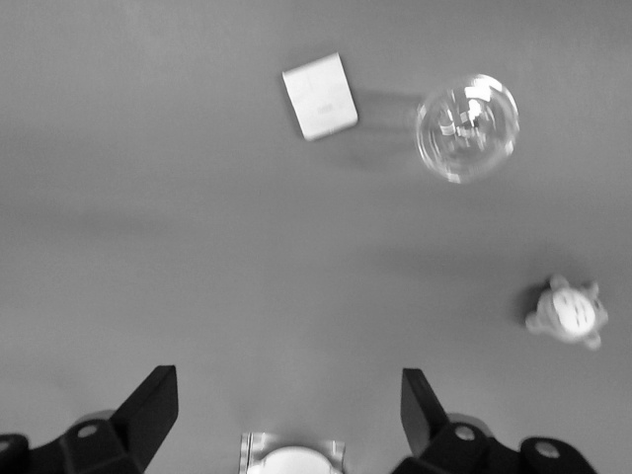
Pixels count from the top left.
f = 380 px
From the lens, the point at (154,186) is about 54 cm away.
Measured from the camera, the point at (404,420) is 14 cm away.
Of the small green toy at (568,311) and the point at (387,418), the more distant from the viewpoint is the point at (387,418).
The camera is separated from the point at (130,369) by 66 cm.
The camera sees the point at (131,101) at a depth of 50 cm.
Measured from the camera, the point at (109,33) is 47 cm away.
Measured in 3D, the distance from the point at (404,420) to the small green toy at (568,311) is 50 cm.
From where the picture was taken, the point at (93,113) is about 50 cm away.
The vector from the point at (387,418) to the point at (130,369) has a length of 46 cm.
